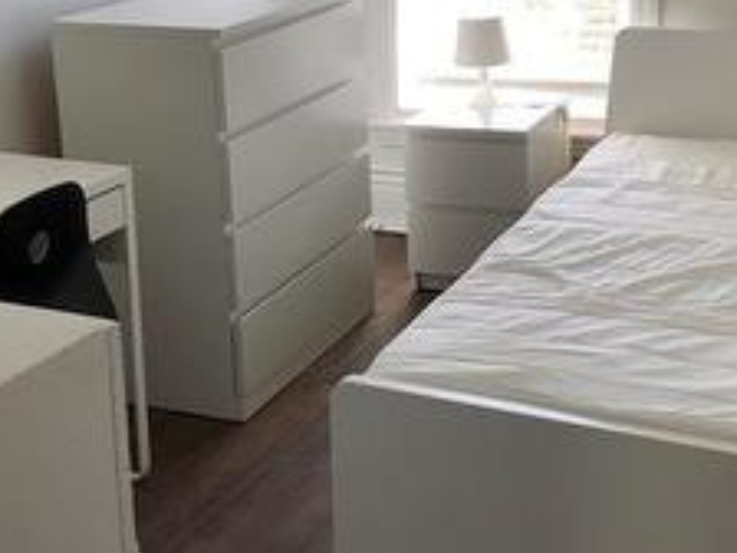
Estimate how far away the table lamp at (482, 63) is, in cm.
408.2
